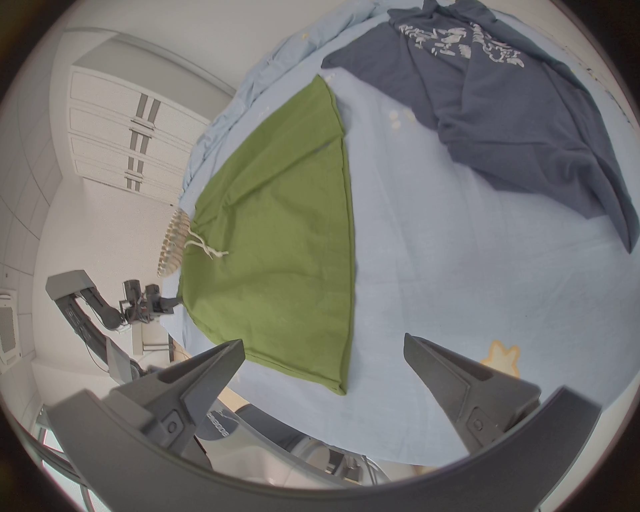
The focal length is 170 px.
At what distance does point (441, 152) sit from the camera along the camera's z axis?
118mm

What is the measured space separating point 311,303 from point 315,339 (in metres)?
0.034

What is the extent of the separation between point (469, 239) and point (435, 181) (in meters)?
0.055

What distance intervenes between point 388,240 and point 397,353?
0.090 meters

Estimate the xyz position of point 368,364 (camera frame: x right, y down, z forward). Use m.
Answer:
(0.040, 0.089, 0.124)

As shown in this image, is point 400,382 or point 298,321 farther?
point 298,321

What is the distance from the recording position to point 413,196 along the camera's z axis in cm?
12.9

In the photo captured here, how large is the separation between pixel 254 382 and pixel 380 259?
0.231 m

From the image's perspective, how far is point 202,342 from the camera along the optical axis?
0.327m

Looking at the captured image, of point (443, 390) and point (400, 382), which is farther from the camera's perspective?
point (400, 382)

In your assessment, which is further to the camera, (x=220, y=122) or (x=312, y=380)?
(x=220, y=122)

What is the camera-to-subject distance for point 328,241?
16.7cm

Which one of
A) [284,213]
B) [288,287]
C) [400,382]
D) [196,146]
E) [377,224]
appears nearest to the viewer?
[400,382]

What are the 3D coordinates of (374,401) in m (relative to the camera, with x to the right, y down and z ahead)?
(0.045, 0.120, 0.112)

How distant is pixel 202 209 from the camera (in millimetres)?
384

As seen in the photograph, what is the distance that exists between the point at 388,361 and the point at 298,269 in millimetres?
120

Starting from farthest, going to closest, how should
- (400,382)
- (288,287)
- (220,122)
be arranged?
(220,122) > (288,287) > (400,382)

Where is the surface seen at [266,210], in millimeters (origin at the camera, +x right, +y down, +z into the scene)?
(-79, -68, 246)

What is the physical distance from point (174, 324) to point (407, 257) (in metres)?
0.823

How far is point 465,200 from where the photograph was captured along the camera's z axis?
4.05 inches

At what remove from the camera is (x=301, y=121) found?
0.690 feet

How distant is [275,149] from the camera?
0.231 metres

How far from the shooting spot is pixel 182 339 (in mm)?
424
